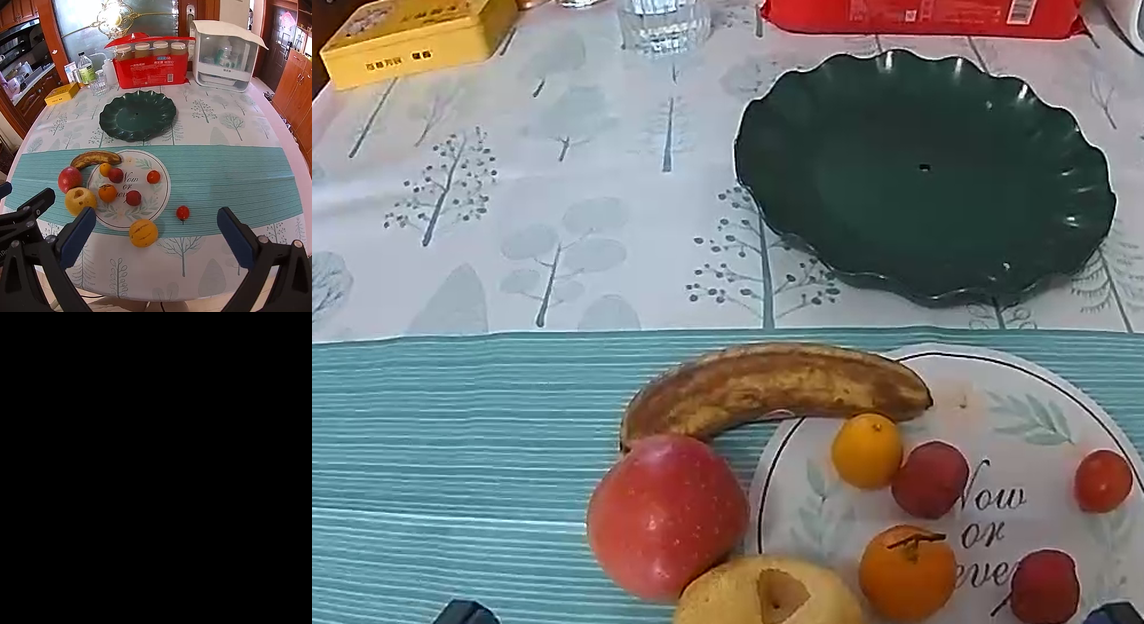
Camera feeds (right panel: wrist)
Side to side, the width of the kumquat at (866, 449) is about 1.2 inches.
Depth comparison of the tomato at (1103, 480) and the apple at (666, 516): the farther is the tomato.
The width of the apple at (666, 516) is 2.5 inches.
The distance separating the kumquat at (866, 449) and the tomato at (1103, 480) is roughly 4.4 inches.
